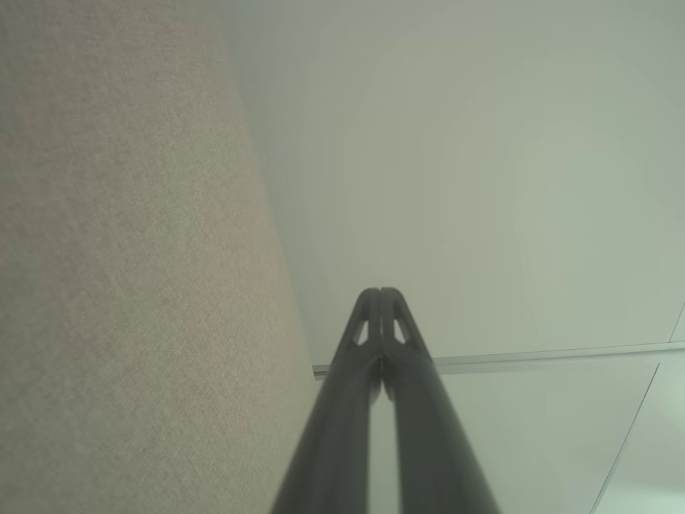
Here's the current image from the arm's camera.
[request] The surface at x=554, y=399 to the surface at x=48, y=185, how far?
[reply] Around 1.202 m.
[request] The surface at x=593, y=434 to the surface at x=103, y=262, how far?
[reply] Around 1.381 m.
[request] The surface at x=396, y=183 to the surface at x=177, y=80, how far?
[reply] Around 0.537 m.
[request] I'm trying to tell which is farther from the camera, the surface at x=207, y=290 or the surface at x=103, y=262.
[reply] The surface at x=207, y=290.
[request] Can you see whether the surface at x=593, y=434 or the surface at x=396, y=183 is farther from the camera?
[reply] The surface at x=593, y=434.
